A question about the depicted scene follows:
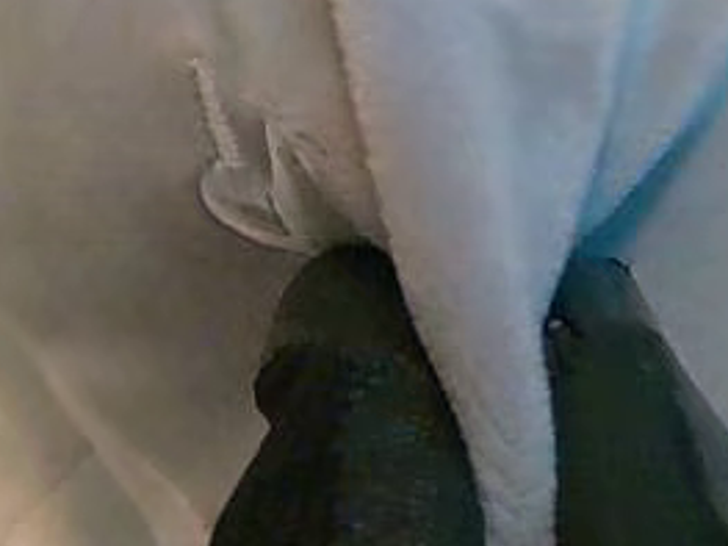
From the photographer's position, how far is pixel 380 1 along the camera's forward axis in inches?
3.22

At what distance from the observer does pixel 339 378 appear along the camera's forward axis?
0.070 m

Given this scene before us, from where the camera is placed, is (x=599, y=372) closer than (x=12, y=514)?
Yes

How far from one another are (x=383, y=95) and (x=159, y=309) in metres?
0.060

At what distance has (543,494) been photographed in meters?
0.067

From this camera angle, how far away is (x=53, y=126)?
13.3cm

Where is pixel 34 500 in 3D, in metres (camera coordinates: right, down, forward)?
(-0.096, 0.067, 0.337)

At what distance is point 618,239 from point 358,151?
31 mm

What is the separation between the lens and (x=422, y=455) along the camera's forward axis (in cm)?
6.6

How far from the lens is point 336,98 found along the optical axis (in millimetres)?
84

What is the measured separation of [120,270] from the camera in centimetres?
13.2

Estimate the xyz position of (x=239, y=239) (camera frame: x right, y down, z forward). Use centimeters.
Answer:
(-1.2, -0.3, 10.8)

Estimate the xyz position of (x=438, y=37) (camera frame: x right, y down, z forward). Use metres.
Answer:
(0.005, -0.017, 0.081)

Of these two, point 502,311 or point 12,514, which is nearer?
point 502,311

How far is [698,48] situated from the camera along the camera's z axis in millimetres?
101

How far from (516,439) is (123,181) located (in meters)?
0.066

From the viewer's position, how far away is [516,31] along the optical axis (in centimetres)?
8.6
